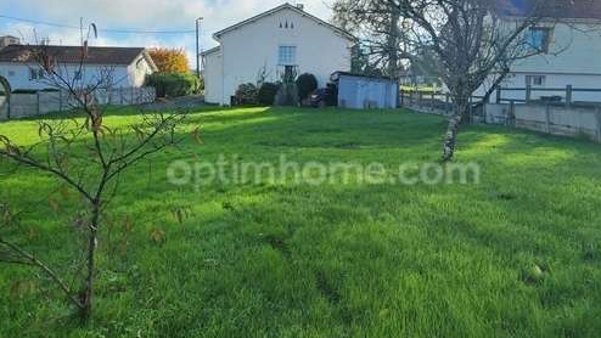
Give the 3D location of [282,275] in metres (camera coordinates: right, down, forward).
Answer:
(-0.11, 0.72, 2.93)

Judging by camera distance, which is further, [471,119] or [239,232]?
[471,119]

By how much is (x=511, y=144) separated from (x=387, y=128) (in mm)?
4165

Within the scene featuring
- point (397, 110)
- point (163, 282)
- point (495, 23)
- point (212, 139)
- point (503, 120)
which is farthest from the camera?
point (397, 110)

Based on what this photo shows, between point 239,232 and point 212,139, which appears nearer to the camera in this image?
point 239,232

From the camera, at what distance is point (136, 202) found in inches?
190

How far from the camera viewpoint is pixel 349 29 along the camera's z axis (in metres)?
11.8

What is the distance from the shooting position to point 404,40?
24.1 ft

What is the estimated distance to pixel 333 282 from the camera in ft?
9.29

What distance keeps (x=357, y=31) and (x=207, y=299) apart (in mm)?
8832

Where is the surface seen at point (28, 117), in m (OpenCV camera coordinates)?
(-11.58, -2.27, 18.17)

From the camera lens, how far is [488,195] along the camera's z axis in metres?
4.91

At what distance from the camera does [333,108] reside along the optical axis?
21.9m

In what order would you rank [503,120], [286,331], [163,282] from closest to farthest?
[286,331]
[163,282]
[503,120]

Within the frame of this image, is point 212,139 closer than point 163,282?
No

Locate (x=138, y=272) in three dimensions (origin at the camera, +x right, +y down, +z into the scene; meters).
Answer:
(-1.12, 0.71, 2.99)

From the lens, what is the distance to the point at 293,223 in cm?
403

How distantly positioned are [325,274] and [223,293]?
2.31ft

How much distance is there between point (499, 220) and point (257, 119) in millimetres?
12413

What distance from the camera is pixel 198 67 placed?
44.4 m

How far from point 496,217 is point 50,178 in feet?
19.4

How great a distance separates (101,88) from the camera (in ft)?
8.22

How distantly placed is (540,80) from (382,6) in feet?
60.6
